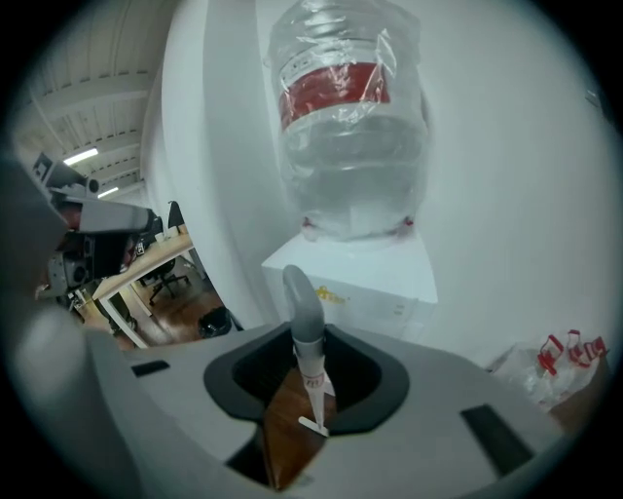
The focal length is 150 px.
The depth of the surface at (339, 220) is 21.5 centimeters.
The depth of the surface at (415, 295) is 15.3 centimeters.
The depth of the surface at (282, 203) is 55.3 centimeters.
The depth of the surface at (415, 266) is 19.6 centimeters.
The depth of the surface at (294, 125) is 16.7 centimeters.
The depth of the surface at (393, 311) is 17.1 centimeters.
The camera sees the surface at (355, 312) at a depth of 20.3 centimeters.
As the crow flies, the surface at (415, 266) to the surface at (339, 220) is 13.7 centimeters.
